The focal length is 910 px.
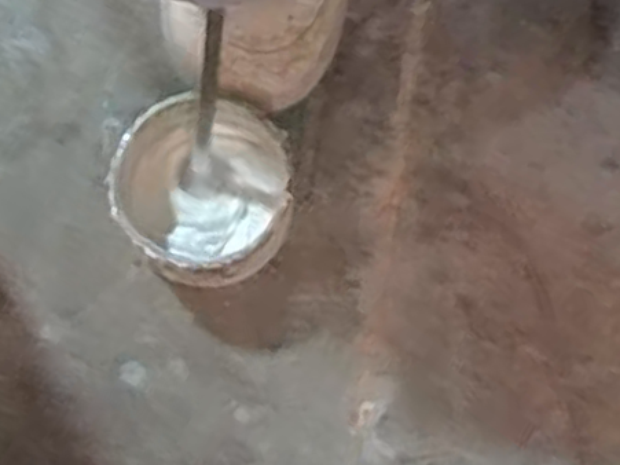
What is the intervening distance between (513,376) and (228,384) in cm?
13.3

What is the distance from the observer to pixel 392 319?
17.62 inches

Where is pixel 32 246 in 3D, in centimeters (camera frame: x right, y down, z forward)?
(-13.8, 0.7, 44.3)

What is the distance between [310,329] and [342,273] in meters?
0.032

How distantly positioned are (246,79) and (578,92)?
0.176 metres

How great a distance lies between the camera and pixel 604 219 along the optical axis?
46.3 centimetres

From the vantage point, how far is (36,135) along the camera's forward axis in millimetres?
458

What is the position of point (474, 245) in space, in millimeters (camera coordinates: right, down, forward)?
(80, 6, 458)

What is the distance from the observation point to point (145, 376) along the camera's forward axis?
17.17 inches

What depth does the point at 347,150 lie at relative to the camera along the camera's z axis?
1.527ft

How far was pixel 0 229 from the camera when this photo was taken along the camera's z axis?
44.5 centimetres

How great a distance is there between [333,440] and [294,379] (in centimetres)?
3.3

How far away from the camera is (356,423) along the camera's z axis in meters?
0.437

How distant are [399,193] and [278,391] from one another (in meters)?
0.114

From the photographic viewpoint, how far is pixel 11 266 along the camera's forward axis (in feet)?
1.445

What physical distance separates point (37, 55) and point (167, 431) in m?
0.206

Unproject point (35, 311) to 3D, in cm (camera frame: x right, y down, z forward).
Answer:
(-13.3, 3.8, 43.6)

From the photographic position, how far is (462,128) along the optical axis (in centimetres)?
47.2
